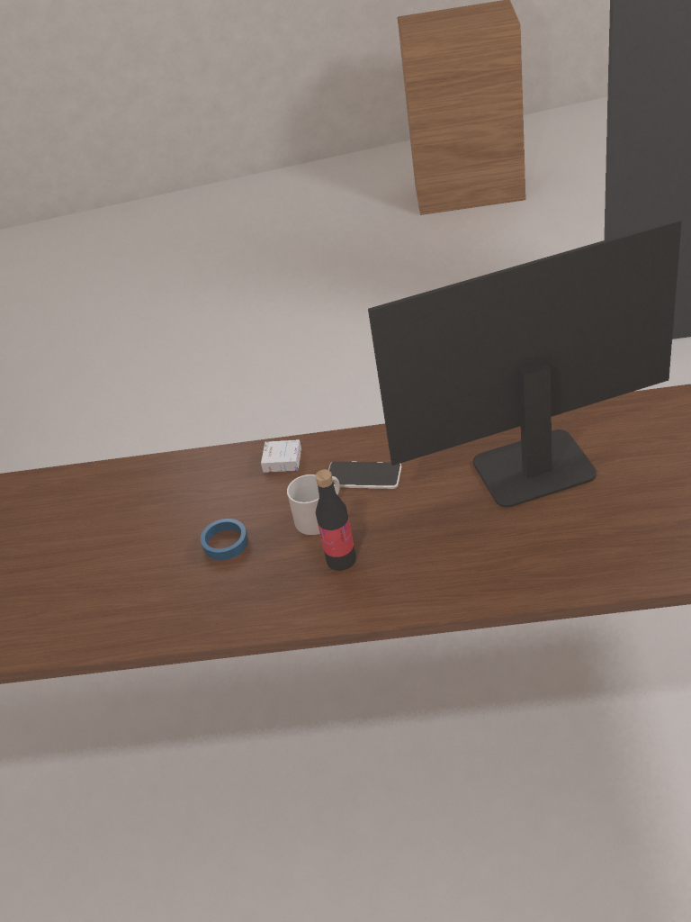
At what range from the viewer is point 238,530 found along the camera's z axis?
2.211 metres

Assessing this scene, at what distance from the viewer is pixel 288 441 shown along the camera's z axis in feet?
7.753

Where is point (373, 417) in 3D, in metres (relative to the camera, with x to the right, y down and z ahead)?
(0.090, -0.139, 3.390)

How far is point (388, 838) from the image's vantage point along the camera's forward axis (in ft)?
7.639

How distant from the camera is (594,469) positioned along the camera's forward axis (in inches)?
86.24

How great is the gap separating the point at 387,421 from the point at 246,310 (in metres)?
2.029

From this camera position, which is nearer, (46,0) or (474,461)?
(474,461)

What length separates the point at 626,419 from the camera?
2304 mm

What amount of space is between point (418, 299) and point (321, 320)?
6.488ft

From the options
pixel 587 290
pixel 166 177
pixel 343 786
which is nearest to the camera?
pixel 587 290

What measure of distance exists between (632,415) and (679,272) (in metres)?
1.171

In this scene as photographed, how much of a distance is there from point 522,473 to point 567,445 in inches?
4.94

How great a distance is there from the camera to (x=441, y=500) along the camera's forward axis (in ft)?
7.223

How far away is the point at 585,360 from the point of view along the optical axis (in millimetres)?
2076

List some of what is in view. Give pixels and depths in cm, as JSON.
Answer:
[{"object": "phone", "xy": [366, 474], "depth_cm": 227.8}, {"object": "box", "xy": [281, 456], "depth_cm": 233.1}]

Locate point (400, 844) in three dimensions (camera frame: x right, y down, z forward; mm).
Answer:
(120, 831, 2315)

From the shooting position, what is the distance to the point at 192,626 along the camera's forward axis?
6.710 ft

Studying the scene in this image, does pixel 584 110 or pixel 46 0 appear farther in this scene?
pixel 584 110
